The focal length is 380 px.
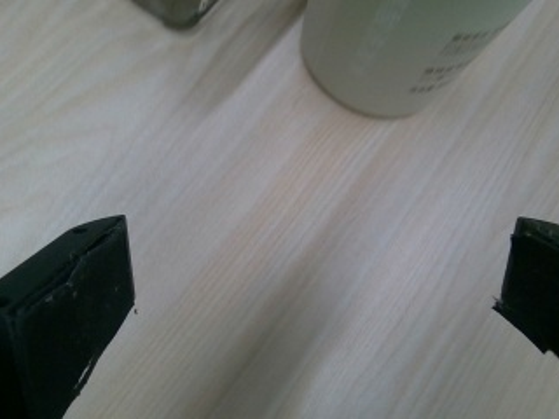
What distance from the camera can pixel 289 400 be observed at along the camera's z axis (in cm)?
14.8

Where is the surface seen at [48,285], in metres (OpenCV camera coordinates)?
(-0.039, 0.013, 0.063)

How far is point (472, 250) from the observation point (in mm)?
172

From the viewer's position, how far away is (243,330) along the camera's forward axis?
153mm

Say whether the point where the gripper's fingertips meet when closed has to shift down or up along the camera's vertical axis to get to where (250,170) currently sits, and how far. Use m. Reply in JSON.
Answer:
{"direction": "up", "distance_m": 0.025}

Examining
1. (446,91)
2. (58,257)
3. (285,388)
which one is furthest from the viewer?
(446,91)

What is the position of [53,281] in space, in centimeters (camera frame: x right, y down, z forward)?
(-3.9, 1.2, 6.5)

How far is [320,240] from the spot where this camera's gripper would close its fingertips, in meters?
0.05

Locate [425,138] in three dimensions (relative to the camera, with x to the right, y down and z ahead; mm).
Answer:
(71, -34, 184)

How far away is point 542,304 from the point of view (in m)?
0.08

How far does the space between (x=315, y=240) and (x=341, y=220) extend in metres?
0.01

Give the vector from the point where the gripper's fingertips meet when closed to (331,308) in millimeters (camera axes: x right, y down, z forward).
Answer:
(11, 34, 45)

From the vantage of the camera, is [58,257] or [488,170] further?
[488,170]

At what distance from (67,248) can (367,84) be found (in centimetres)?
13.4

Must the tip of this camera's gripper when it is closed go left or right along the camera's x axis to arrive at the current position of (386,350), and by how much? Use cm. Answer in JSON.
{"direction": "right", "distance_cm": 3.4}

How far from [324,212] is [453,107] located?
0.09m

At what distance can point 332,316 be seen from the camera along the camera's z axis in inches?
6.22

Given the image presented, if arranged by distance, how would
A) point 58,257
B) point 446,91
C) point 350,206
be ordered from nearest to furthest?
point 58,257
point 350,206
point 446,91

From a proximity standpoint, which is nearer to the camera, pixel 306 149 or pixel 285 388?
pixel 285 388

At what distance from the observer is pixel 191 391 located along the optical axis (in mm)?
146

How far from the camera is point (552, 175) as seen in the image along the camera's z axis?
0.613 ft

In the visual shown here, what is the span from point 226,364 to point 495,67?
199mm

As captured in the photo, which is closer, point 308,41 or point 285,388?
point 285,388

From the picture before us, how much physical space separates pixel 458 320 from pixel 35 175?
7.53 inches

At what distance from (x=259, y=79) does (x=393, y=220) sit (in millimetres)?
92

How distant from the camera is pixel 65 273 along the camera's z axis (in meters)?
0.07

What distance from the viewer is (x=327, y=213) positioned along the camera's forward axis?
16.9 centimetres
